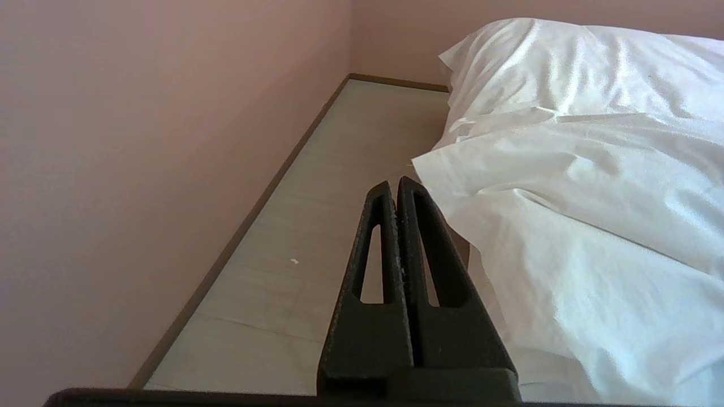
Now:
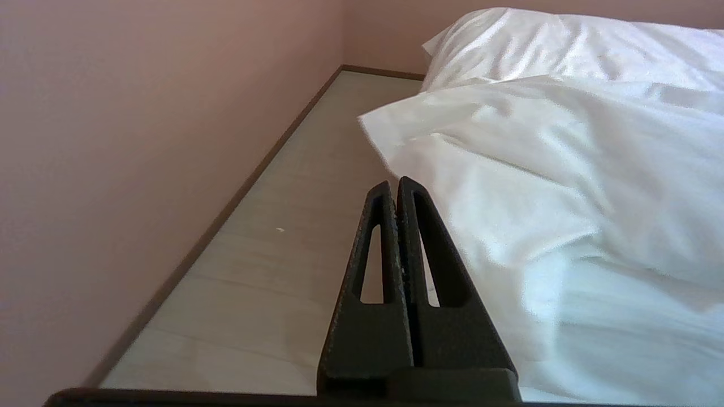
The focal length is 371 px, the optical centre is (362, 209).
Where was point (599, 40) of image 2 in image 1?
[642, 56]
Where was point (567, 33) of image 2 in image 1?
[603, 47]
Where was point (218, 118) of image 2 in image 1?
[227, 140]
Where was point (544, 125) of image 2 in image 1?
[671, 190]
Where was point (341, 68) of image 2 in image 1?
[349, 76]
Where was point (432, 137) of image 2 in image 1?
[511, 194]
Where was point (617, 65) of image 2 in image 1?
[674, 87]
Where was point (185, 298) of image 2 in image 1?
[191, 345]
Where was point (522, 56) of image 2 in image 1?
[569, 77]
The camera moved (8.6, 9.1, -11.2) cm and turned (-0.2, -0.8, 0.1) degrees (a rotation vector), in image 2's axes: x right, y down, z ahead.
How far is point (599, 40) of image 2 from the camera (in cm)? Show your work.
In image 1: (642, 56)
Lens distortion: small
With the camera's turn undone = (642, 56) rotated by (0.2, 0.8, -0.1) degrees = (650, 52)
Parallax in x = 650 − 599 = 51 px
Pixels from centre = 650 − 362 = 288 px
Depth = (focal length × move right − pixels from centre × move ahead) ÷ parallax = (371 × 8.6 − 288 × (-11.2)) ÷ 51 = (3190.6 − (-3225.6)) ÷ 51 = 6416.2 ÷ 51 = 125.8 cm
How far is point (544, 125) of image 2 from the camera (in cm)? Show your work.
In image 1: (671, 190)
Lens distortion: small
With the camera's turn undone = (671, 190) rotated by (0.2, 0.8, -0.1) degrees = (680, 188)
Parallax in x = 680 − 544 = 136 px
Pixels from centre = 680 − 362 = 318 px
Depth = (focal length × move right − pixels from centre × move ahead) ÷ parallax = (371 × 8.6 − 318 × (-11.2)) ÷ 136 = (3190.6 − (-3561.6)) ÷ 136 = 6752.2 ÷ 136 = 49.6 cm
